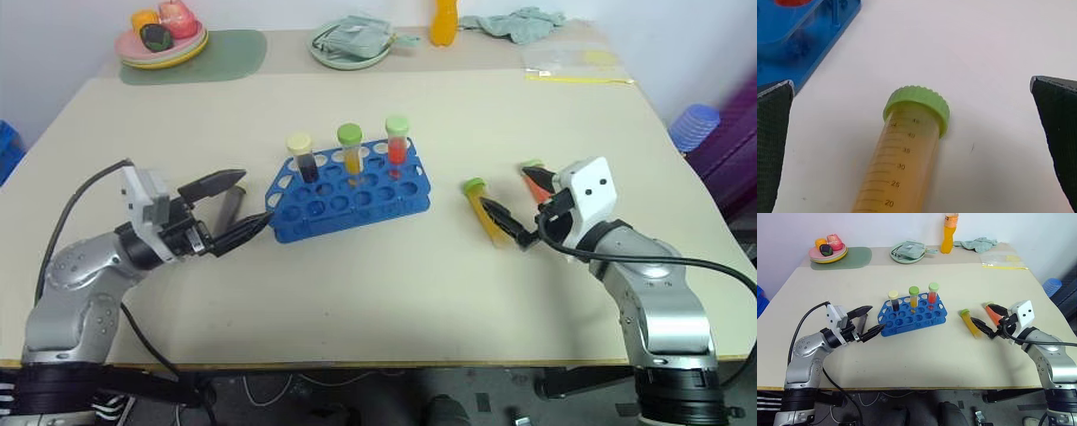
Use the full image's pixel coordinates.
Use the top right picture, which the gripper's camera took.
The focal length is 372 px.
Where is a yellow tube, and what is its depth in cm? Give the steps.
Position in the image: (900, 161)
Opposite edges: (873, 155), (932, 174)
Size in the image = √((932 − 873)² + (174 − 155)²) = 62 px
Real size ≈ 3.0 cm
Distance from the camera = focal length × real size / size in the image = 372 × 3.0 / 62 = 18.0 cm
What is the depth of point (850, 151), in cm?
19.9
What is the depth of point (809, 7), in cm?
20.8
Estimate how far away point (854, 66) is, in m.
0.249
